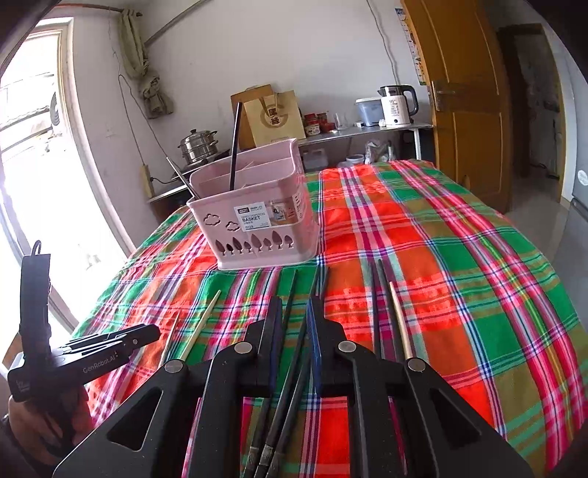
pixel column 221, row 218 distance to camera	11 in
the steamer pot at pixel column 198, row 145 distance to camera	50 in
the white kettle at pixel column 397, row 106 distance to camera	36 in
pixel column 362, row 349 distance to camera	3 in
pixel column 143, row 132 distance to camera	48 in
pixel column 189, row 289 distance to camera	12 in
